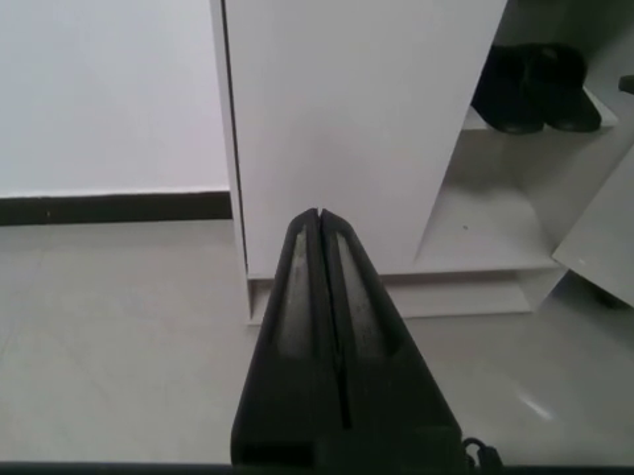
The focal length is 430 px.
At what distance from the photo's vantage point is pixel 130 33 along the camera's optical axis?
1.684 feet

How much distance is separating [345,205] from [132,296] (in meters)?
0.374

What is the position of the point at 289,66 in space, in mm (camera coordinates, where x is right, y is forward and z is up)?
(-22, 336, 133)

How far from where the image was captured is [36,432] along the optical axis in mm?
496

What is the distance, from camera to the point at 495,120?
46.2 cm

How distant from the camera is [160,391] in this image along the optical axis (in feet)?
1.786

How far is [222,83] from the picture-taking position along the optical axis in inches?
13.19

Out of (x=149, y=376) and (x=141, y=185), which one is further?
(x=141, y=185)

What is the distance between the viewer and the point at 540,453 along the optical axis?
0.544 metres

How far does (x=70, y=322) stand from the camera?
59.2 cm

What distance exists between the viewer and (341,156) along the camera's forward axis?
1.335ft

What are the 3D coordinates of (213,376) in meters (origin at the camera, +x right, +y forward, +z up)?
(-0.140, 0.565, -0.187)

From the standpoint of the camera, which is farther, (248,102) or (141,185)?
(141,185)

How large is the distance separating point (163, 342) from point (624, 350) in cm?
66.6

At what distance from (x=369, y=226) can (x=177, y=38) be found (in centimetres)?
33.1

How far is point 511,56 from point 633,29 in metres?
0.110

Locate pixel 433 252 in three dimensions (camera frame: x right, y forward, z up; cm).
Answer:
(15.1, 57.5, -2.0)

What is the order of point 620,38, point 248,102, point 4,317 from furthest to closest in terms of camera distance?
1. point 4,317
2. point 620,38
3. point 248,102

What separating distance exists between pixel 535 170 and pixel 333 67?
40.7cm

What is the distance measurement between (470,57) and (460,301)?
0.407 meters

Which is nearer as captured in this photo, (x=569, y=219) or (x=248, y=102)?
(x=248, y=102)

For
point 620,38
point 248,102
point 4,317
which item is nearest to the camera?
point 248,102

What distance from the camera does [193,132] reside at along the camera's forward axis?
616mm
